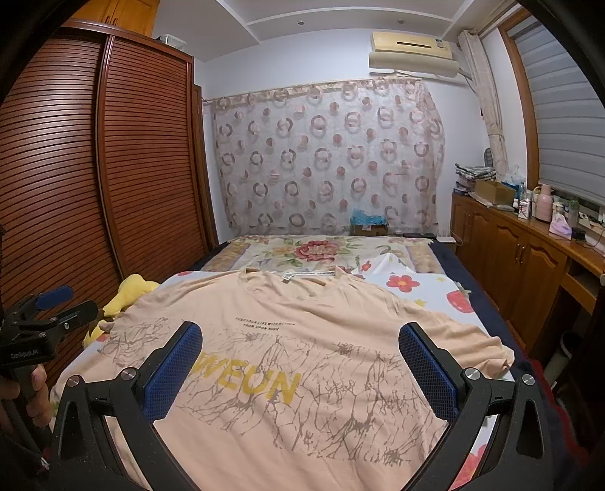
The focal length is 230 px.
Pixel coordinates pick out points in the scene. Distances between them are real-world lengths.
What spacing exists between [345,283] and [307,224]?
178.5cm

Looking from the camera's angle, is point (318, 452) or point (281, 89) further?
point (281, 89)

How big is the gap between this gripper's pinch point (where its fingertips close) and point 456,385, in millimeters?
88

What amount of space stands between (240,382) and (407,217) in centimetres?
207.6

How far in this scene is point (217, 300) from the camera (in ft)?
1.417

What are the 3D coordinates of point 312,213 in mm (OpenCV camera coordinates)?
(88, -404, 2164)

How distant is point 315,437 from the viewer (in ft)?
0.587

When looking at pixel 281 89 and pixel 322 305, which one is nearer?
pixel 322 305

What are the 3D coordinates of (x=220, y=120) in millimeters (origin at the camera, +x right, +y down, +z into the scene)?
(-804, -1340, 1914)

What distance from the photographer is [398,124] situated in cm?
168.1

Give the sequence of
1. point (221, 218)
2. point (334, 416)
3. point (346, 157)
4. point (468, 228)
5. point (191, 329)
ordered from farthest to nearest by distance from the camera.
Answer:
1. point (221, 218)
2. point (346, 157)
3. point (468, 228)
4. point (334, 416)
5. point (191, 329)

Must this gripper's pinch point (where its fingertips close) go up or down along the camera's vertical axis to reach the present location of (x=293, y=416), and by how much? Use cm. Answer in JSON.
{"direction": "down", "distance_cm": 13.0}

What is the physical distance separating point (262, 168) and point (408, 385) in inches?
84.48

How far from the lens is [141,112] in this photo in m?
0.749

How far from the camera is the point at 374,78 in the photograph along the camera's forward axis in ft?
5.069

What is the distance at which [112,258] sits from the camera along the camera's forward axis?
735mm

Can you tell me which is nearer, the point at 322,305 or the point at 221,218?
the point at 322,305

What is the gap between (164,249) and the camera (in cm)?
105.2

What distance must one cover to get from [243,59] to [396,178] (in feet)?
6.216

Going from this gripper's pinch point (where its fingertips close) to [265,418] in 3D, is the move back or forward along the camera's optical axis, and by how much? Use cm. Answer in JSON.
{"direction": "forward", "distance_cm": 7.3}

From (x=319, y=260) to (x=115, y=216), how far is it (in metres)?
1.007

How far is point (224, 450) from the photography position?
162 mm

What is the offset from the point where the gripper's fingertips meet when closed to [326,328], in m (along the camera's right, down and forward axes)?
(0.035, 0.070, 0.215)

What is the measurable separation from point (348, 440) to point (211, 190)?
7.717 feet

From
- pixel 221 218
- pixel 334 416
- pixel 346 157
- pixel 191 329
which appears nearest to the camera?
pixel 191 329

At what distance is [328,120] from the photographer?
180.1 centimetres

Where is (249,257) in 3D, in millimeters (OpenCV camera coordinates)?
(-295, 2, 1285)
